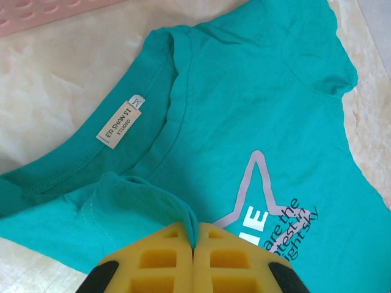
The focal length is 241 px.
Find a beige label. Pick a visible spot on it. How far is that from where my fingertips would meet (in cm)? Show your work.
Where the fingertips would meet: at (193, 235), depth ≈ 9.4 cm
Beige label: at (119, 125), depth ≈ 19.3 cm
Ahead = object depth − fingertip depth = 19.3 − 9.4 = 9.9 cm
Right of the fingertips ≈ -5.9 cm
Down from the fingertips ≈ -5.3 cm
Distance = √(ahead² + right² + down²) = √(9.9² + (-5.9)² + (-5.3)²) = 12.7 cm
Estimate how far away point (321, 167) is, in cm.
32.0
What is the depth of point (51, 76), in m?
0.17
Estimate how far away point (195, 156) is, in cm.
22.8
